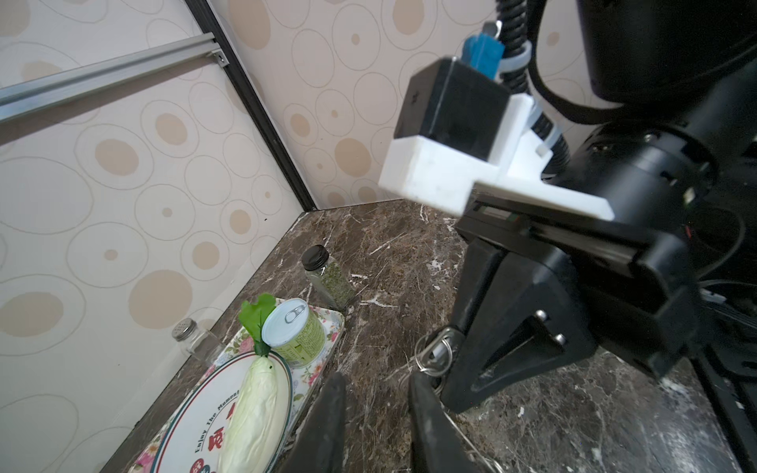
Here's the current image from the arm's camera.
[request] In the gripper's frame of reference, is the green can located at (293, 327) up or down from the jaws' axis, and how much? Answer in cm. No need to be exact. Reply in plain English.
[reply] The up/down offset of the green can located at (293, 327) from the tool axis, in gripper coordinates, is 19 cm down.
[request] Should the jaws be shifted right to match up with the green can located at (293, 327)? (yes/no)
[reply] no
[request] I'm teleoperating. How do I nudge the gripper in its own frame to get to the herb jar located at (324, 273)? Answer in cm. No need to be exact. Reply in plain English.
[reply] The hand-frame displacement from the fingertips to the herb jar located at (324, 273) is 8 cm left, 15 cm down and 28 cm forward.
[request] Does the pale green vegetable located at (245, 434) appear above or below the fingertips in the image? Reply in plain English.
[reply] In the image, the pale green vegetable located at (245, 434) is below the fingertips.
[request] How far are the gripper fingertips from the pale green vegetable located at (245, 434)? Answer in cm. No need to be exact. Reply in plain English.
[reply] The fingertips are 30 cm from the pale green vegetable located at (245, 434).
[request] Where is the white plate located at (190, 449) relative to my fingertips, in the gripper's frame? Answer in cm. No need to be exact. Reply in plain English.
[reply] In the end effector's own frame, reaching the white plate located at (190, 449) takes a move of 25 cm left, 31 cm down and 13 cm forward.
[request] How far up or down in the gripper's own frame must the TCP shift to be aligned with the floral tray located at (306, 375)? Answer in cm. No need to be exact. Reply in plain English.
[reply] The up/down move of the end effector in its own frame that lines it up with the floral tray located at (306, 375) is 25 cm down.
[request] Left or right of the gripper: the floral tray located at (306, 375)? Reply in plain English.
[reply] Hmm, left.
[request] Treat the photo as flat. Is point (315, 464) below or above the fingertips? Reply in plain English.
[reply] In the photo, point (315, 464) is below the fingertips.
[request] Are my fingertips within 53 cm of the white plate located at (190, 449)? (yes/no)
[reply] yes
